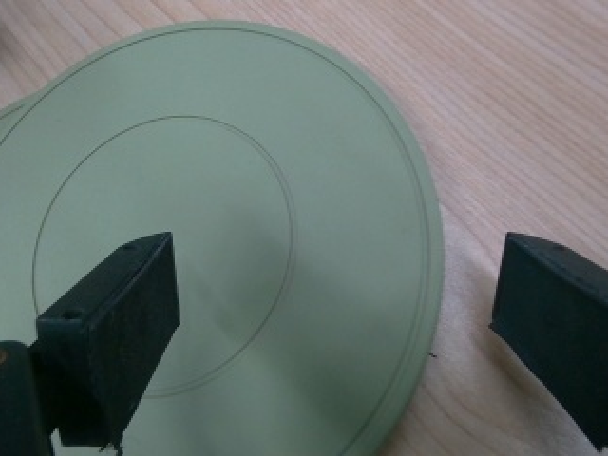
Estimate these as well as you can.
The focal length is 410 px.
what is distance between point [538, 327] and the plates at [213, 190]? 3.7 in.
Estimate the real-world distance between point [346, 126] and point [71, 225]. 3.4 in.
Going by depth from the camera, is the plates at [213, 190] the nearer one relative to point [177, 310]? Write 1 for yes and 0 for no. 0
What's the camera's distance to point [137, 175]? 4.8 in.
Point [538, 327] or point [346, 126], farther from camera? Point [346, 126].
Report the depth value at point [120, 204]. 4.7 in.
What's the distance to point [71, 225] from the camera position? 4.7 in.
